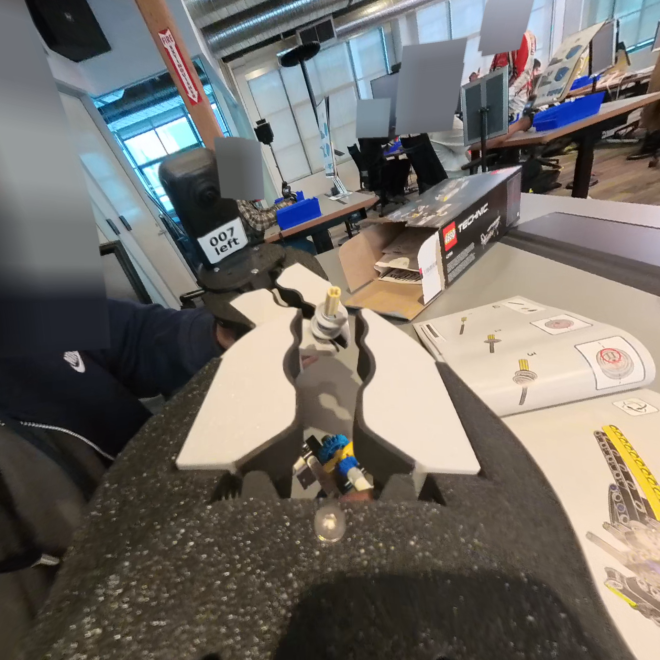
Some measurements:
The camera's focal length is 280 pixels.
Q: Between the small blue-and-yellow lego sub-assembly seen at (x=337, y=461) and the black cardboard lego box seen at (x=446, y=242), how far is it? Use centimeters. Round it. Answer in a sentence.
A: The small blue-and-yellow lego sub-assembly seen at (x=337, y=461) lies at a distance from the black cardboard lego box seen at (x=446, y=242) of about 32 centimeters.
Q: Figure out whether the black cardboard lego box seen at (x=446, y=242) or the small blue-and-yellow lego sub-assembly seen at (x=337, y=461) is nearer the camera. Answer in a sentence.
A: Looking at the small blue-and-yellow lego sub-assembly seen at (x=337, y=461) and the black cardboard lego box seen at (x=446, y=242), the camera sits closer to the small blue-and-yellow lego sub-assembly.
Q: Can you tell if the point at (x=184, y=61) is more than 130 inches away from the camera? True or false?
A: False
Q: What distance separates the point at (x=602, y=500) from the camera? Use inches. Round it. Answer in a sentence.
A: The point at (x=602, y=500) has a depth from the camera of 6 inches.
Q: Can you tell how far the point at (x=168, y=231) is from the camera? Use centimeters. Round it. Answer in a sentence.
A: The estimated depth of the point at (x=168, y=231) from the camera is 354 centimeters.
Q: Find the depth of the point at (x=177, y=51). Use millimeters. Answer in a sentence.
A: Looking through the camera, the point at (x=177, y=51) is about 2155 millimeters away.
